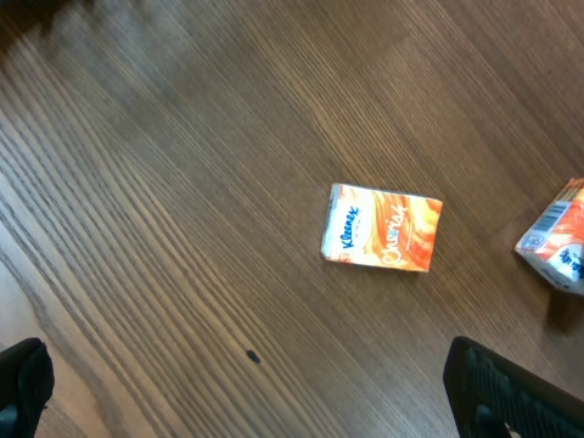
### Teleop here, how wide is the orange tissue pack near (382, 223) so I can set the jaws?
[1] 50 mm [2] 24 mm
[1] 50 mm

